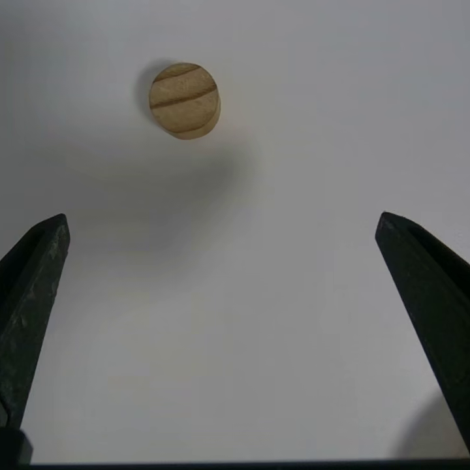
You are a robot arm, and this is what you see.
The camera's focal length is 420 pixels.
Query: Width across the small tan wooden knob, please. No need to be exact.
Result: 3 centimeters.
